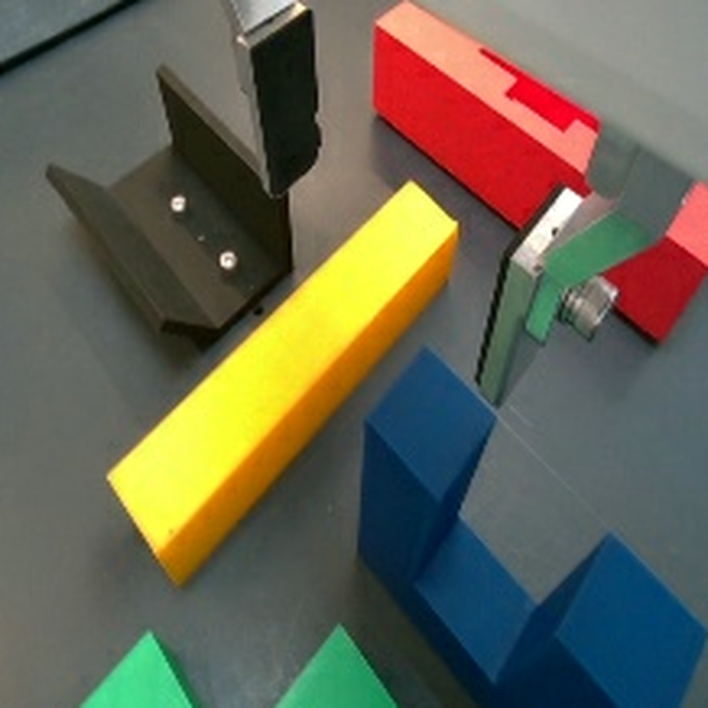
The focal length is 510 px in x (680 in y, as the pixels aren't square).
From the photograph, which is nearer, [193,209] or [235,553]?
[235,553]

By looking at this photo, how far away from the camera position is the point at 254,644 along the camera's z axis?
22.3cm

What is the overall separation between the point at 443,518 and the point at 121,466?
138 millimetres

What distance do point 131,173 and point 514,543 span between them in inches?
11.53

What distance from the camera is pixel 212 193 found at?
0.333 meters

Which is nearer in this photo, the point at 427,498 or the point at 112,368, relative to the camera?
the point at 427,498

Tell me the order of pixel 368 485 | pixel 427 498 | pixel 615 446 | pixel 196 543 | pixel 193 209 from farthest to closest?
pixel 193 209 → pixel 615 446 → pixel 196 543 → pixel 368 485 → pixel 427 498

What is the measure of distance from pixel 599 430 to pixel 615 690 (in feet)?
0.535

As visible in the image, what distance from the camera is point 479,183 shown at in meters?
0.338

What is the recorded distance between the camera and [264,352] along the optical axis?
0.244m

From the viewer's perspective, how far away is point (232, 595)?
0.759ft

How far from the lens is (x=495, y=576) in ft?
0.667

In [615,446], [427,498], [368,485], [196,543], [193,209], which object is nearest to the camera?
[427,498]

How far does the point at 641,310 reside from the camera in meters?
0.291

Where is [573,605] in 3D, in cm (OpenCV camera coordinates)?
(6.0, 5.1, 13.6)

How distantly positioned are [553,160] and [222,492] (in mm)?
224

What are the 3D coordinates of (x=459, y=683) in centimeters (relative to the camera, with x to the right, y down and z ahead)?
(4.6, 10.8, 21.7)

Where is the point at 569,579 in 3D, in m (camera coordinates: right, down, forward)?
(0.069, 0.054, 0.161)

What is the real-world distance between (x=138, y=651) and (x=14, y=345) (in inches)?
6.68

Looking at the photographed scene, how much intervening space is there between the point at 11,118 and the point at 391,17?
11.04 inches

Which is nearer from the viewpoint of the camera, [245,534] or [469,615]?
[469,615]

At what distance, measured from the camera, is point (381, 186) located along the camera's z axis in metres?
0.349

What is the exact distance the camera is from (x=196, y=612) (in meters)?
0.228
